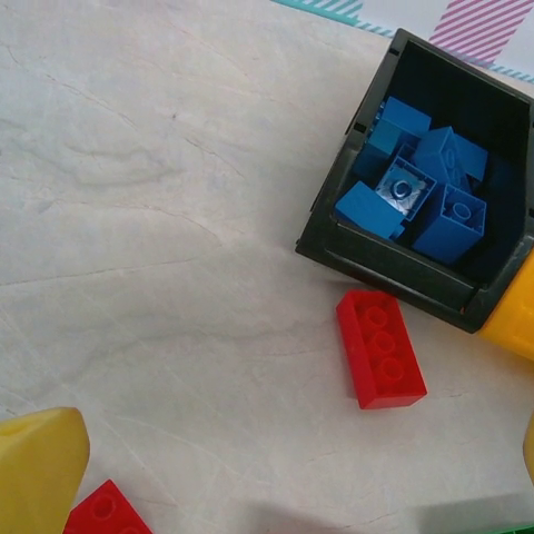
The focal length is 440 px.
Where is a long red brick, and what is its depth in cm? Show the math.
Pixel: (379, 348)
Edges: (356, 289), (395, 406)
Apparent size = √((395 - 356)² + (406 - 289)²) = 123 px
Physical size ≈ 6.7 cm
Distance from the camera = focal length · physical size / apparent size = 440 · 6.7 / 123 = 24.0 cm
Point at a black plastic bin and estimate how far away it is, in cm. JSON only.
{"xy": [398, 278], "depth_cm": 25.4}
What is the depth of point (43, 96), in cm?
28.7
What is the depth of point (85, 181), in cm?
26.5
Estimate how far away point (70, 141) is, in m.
0.276
